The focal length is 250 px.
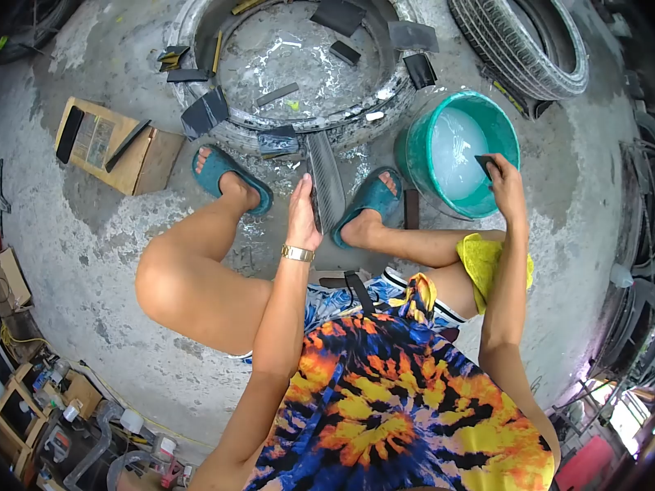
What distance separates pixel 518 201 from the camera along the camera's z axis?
31.8cm

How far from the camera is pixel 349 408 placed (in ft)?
0.815

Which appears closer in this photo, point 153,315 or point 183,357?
point 153,315

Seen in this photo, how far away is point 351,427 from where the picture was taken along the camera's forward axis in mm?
221

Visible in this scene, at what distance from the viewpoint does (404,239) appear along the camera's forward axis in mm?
560

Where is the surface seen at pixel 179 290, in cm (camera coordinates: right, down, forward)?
(-17.5, 5.4, 25.8)

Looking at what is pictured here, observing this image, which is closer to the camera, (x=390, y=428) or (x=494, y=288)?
(x=390, y=428)

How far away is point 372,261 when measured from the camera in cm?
77.8

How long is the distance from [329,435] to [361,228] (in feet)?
1.622

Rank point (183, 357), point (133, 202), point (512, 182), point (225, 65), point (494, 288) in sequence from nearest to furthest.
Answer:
point (512, 182)
point (494, 288)
point (225, 65)
point (133, 202)
point (183, 357)

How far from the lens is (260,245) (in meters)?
0.730

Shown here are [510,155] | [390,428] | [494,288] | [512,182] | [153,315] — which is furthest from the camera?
[510,155]

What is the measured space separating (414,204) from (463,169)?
19.3cm

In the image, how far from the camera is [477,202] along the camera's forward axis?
1.784ft

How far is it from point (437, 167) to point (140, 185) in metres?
0.744

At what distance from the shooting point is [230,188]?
0.556 m

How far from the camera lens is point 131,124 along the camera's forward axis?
0.397 metres

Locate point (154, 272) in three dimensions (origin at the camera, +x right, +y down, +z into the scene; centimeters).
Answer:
(-20.4, 3.3, 24.5)

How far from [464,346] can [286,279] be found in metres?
0.911

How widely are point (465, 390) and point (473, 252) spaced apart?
261mm

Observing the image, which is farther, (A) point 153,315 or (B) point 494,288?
(B) point 494,288

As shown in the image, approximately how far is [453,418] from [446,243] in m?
0.363

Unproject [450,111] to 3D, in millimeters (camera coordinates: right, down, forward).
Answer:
(311, -334, 511)
